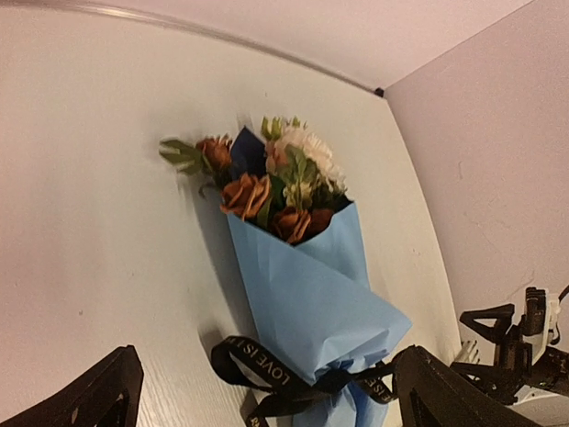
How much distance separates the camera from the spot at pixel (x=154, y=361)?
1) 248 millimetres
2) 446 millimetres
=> 1
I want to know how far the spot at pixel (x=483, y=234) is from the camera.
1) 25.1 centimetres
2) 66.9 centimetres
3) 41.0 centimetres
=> 2
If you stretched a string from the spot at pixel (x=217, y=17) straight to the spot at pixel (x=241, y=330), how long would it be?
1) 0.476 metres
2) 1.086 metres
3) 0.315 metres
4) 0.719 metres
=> 1
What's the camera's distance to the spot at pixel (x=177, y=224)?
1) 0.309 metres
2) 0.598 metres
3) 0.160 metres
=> 1
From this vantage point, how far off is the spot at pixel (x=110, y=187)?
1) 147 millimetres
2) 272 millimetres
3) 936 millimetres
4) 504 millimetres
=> 2
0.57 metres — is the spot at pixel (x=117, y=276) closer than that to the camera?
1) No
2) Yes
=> 2
